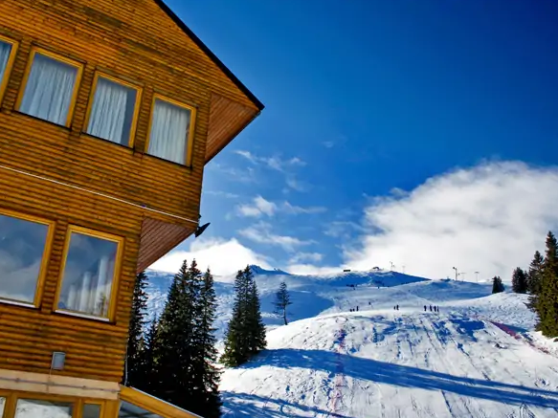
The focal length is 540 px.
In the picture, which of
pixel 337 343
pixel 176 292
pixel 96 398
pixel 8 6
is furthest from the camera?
pixel 337 343

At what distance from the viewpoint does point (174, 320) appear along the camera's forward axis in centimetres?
4485

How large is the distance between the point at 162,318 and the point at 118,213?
124 ft

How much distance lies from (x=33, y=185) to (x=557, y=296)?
67.2m

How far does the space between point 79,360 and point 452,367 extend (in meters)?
46.8

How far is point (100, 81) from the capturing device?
38.8 feet

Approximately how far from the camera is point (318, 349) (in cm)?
6013

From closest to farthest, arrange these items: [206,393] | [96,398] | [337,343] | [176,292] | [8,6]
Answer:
[96,398], [8,6], [206,393], [176,292], [337,343]

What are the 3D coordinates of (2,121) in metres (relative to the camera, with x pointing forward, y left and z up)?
(10.31, 5.24, 1.65)

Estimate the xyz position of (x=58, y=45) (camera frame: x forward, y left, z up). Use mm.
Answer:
(11624, 4714, 3506)

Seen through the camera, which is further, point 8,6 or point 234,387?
point 234,387

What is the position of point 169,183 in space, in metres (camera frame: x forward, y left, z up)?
(11.66, 2.35, 0.56)

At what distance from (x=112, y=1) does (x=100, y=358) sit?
8252mm

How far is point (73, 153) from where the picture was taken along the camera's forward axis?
35.4 ft

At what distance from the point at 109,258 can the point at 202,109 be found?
4.40 metres

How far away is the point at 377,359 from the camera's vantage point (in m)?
54.3

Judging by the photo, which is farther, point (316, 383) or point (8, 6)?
point (316, 383)

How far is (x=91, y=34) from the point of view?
12.1 m

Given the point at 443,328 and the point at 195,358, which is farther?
the point at 443,328

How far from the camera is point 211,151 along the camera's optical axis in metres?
15.2

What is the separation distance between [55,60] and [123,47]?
5.29ft

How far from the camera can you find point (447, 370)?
1935 inches

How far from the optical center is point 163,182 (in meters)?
11.6
